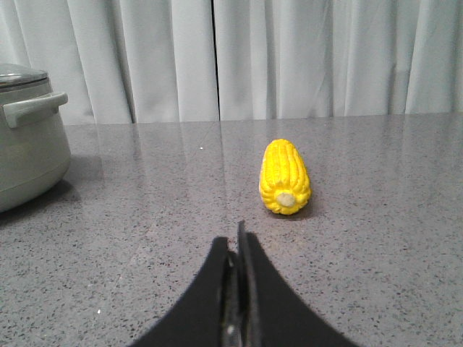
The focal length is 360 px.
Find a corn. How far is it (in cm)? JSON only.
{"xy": [283, 177], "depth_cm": 34.5}
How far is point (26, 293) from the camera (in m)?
0.27
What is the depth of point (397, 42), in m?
0.70
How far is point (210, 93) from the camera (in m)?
0.76
